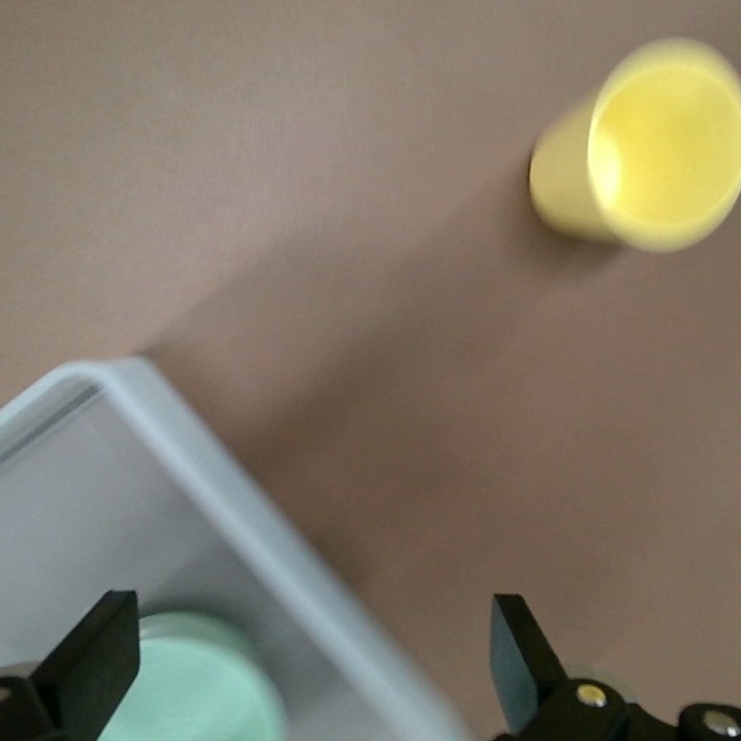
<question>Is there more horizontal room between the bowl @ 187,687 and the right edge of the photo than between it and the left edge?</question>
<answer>yes</answer>
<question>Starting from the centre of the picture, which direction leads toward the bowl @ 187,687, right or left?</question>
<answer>left</answer>
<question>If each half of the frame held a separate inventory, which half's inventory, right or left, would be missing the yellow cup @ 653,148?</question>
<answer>left</answer>
